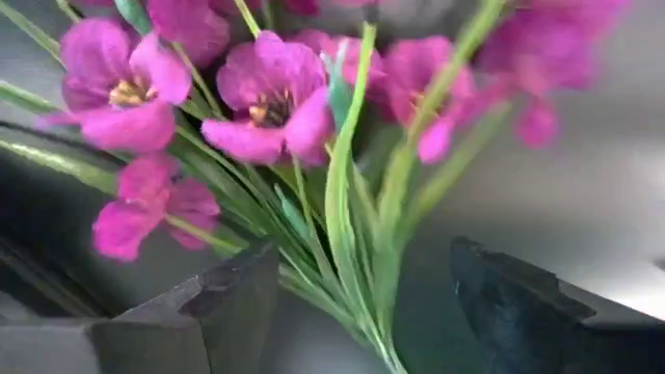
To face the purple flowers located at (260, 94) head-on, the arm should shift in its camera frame up.
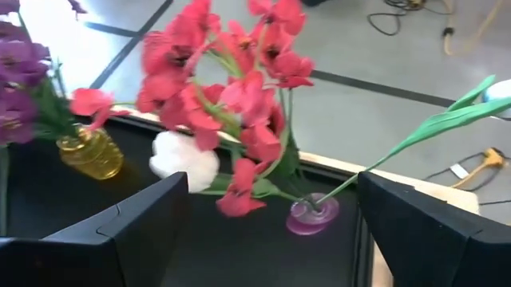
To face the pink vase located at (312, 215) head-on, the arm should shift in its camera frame down.
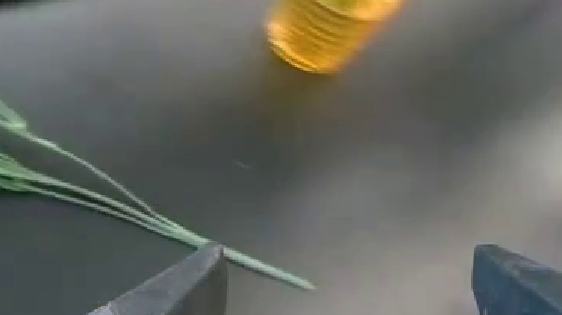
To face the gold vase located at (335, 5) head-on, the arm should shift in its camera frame up.
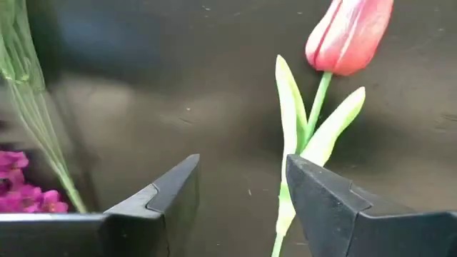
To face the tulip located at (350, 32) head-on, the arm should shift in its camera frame up.
